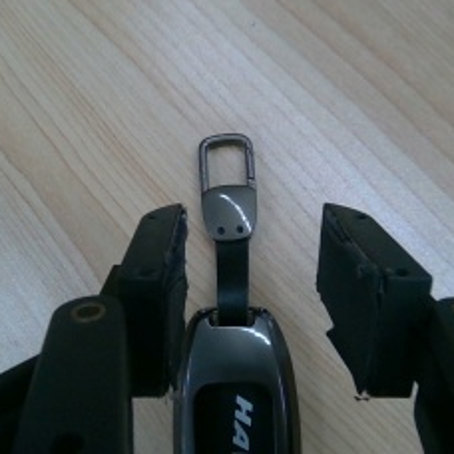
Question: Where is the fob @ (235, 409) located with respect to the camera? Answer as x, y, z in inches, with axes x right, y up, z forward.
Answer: [0.3, -2.5, 5.6]

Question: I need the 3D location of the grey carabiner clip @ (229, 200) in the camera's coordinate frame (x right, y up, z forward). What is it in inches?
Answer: [0.2, 0.2, 6.3]

